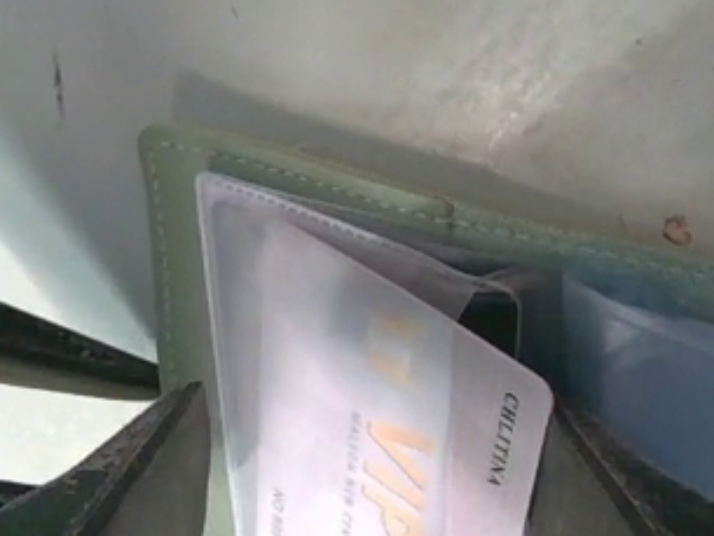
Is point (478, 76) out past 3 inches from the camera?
yes
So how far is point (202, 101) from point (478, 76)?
Straight line: 2 inches.
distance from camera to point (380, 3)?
Depth: 6 inches.
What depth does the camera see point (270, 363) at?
The depth is 7 inches.
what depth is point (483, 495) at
It's about 6 inches away.
